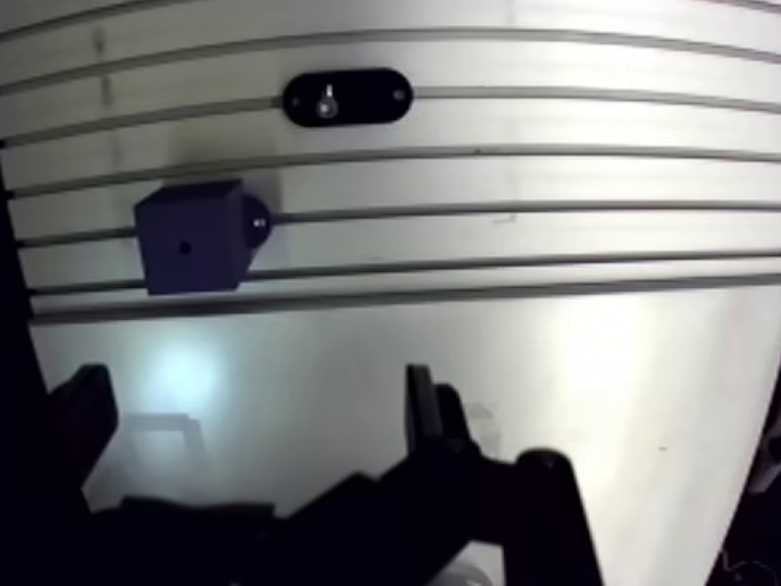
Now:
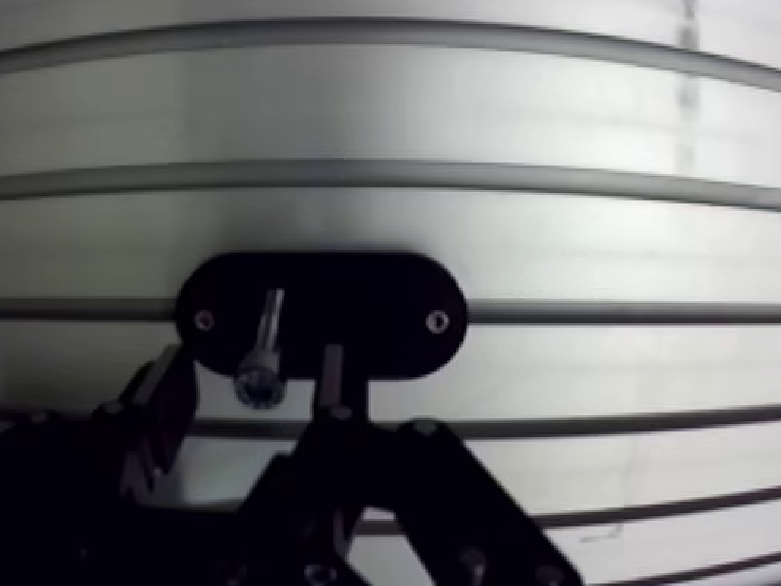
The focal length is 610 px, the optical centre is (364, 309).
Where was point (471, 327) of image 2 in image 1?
[416, 98]
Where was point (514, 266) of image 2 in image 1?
[433, 71]
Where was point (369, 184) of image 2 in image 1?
[364, 40]
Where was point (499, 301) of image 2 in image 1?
[428, 87]
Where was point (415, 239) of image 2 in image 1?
[388, 63]
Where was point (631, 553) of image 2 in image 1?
[527, 235]
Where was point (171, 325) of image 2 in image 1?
[279, 108]
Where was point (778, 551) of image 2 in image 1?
[635, 253]
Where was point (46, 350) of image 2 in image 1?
[211, 131]
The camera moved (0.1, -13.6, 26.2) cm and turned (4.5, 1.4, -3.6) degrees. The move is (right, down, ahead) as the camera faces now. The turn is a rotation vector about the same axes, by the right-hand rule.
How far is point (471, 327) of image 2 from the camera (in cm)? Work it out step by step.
In image 1: (416, 98)
Lens distortion: too large to triangulate
Estimated depth ≈ 22.4 cm
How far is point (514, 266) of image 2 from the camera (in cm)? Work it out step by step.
In image 1: (433, 71)
Lens distortion: too large to triangulate
Estimated depth ≈ 21.6 cm
